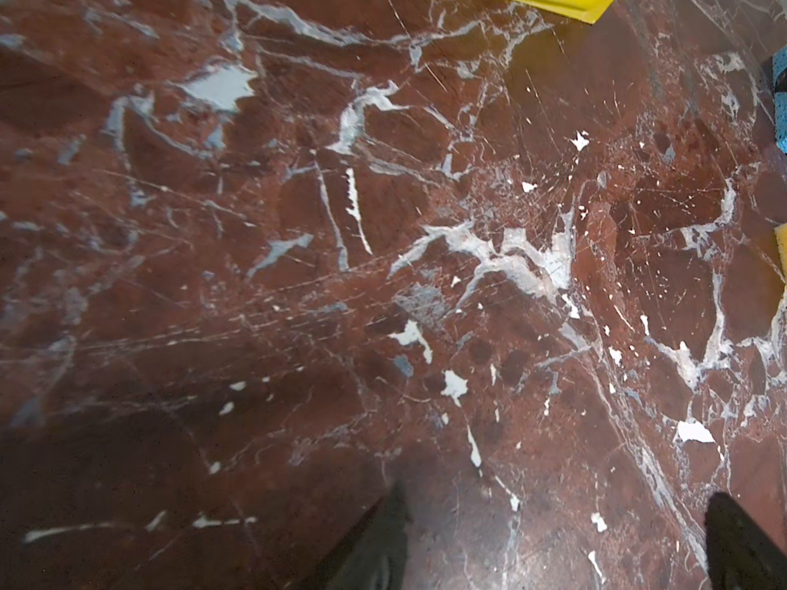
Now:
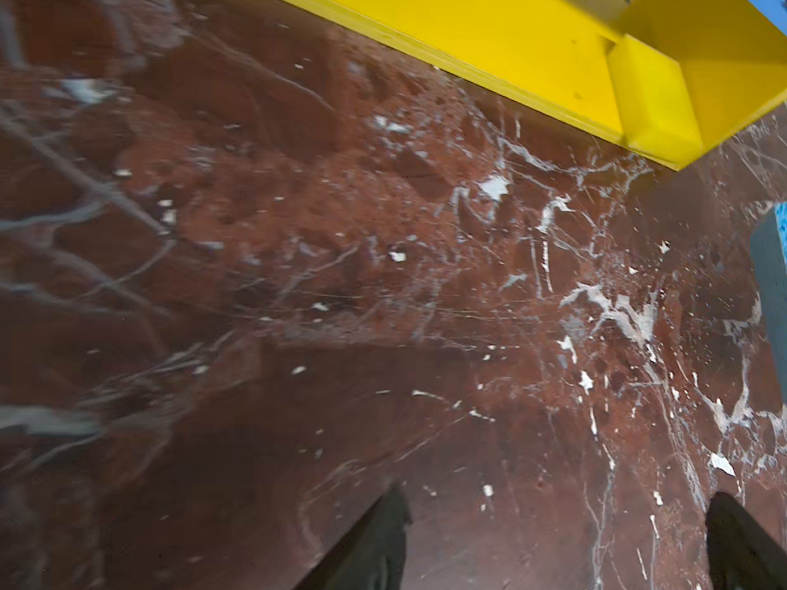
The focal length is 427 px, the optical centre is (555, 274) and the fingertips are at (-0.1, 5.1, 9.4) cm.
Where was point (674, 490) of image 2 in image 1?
[624, 498]
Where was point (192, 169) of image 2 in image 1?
out of view
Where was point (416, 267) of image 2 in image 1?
[12, 277]
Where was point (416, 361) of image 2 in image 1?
[30, 472]
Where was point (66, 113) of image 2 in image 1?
out of view
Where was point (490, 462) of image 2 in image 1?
out of view
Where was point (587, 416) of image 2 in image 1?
[461, 442]
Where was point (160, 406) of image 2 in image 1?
out of view
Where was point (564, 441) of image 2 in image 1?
[419, 499]
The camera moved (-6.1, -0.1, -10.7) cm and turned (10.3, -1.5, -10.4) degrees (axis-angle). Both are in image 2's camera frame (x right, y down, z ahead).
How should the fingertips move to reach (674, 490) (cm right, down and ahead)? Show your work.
In image 1: (624, 498)
Lens distortion: small
Without the rotation = (624, 498) rotated by (-10.3, 1.5, 10.4) degrees = (590, 620)
Disparity in y = 620 − 490 = 130 px
Pixels from centre = 620 − 274 = 346 px
Depth = (focal length × move down − pixels from centre × move ahead) / disparity = (427 × (-0.1) − 346 × (-10.7)) / 130 = (-42.7 − (-3702.2)) / 130 = 3659.5 / 130 = 28.1 cm
Right of the camera ≈ 7.9 cm
Down from the camera ≈ 13.3 cm
From the fingertips = (right, down, depth) − fingertips = (7.9, 13.3, 28.1) − (-0.1, 5.1, 9.4) = (8.0, 8.2, 18.7) cm
Between the fingers? no
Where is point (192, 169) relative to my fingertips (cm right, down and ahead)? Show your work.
In image 1: out of view, so can't triangulate
Estimated depth ≈ 17.2 cm
Right of the camera ≈ -14.6 cm
Down from the camera ≈ -4.0 cm
From the fingertips = (right, down, depth) − fingertips = (-14.6, -4.0, 17.2) − (-0.1, 5.1, 9.4) = (-14.5, -9.1, 7.8) cm
Between the fingers? no
